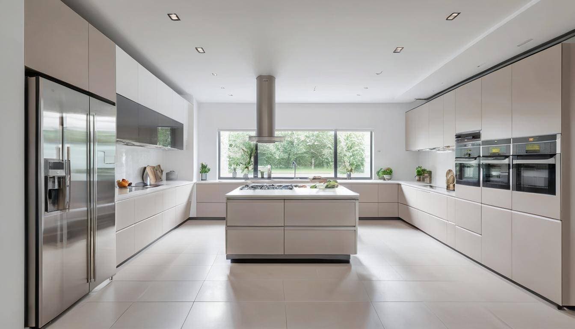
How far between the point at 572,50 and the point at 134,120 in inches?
177

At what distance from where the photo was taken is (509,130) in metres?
2.81

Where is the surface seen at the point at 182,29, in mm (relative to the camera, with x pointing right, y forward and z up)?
(-1105, 2893, 1422)

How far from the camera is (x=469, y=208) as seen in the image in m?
3.42

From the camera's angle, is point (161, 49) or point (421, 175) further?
point (421, 175)

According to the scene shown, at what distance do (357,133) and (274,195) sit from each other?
3.90m

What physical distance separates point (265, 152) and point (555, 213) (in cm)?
511

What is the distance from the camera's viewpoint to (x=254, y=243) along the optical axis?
331 centimetres

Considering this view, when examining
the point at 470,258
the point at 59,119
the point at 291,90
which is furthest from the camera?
the point at 291,90

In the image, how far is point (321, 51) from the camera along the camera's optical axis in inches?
135

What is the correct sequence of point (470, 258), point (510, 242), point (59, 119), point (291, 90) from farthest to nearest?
point (291, 90) > point (470, 258) > point (510, 242) > point (59, 119)

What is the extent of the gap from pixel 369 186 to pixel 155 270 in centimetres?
430

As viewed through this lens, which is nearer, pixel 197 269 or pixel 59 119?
pixel 59 119

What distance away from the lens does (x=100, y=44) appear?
2.60 meters

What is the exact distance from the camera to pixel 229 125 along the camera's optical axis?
21.0 feet

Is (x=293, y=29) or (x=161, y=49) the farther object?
(x=161, y=49)

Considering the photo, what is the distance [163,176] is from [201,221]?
1.23m

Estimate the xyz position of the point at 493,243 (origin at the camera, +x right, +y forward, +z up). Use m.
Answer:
(2.24, 2.98, -0.86)

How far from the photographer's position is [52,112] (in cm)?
196

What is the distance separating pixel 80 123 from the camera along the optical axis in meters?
2.25

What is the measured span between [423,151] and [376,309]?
4752 millimetres

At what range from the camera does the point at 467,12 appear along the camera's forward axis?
2.52 meters

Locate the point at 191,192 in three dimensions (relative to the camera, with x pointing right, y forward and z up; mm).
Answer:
(-2005, 5715, -594)
